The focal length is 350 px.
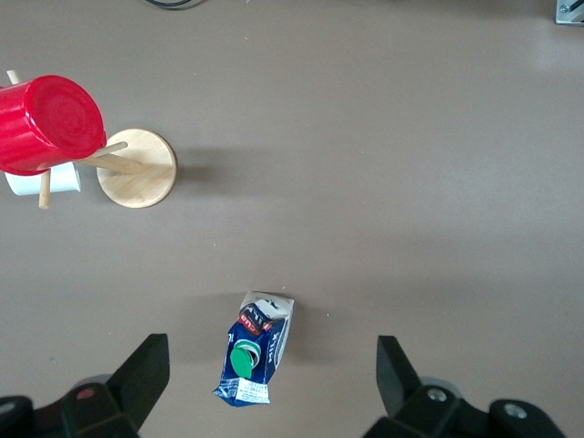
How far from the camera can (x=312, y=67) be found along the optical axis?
1.820 feet

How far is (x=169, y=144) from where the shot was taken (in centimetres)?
56.4

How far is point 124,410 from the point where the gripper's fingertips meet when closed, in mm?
67

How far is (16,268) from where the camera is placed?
578mm

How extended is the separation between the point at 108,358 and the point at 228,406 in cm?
21.5

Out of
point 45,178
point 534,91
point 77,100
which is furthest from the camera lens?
point 534,91

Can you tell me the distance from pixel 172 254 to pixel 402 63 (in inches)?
18.69

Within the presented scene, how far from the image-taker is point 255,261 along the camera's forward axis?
569mm

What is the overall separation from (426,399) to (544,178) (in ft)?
1.923

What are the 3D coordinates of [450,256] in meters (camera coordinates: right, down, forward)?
(0.247, 0.054, 0.561)

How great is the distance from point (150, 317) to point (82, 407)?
519 millimetres

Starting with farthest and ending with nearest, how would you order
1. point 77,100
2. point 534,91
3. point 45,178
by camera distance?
point 534,91
point 45,178
point 77,100

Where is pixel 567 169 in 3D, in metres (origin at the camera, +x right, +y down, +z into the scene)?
(0.429, -0.085, 0.552)

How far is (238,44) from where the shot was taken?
0.556 m

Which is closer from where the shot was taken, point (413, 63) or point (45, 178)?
point (45, 178)

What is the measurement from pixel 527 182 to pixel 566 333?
0.251 m

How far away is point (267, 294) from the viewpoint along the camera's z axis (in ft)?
1.837

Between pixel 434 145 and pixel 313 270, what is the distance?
0.275 metres

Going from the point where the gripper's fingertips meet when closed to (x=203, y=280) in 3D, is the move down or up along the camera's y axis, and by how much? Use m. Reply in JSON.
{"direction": "down", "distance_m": 0.031}

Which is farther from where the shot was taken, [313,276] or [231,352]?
[313,276]

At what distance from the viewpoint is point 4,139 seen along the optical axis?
0.868 ft

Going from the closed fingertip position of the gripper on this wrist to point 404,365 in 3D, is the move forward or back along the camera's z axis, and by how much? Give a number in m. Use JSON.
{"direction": "back", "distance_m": 0.041}

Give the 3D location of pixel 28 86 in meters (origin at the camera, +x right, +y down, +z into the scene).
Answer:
(-0.196, -0.101, 0.258)

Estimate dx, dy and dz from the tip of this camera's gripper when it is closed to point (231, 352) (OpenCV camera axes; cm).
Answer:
(-5.9, 7.9, 22.0)

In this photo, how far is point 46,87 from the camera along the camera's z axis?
26.5 centimetres

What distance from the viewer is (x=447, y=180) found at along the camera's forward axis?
0.557 meters

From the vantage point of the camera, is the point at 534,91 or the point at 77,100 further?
the point at 534,91
